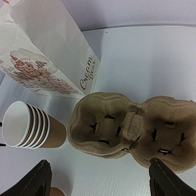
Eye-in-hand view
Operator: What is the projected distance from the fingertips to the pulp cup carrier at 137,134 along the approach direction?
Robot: about 0.086m
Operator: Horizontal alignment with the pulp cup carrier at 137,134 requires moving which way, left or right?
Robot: right
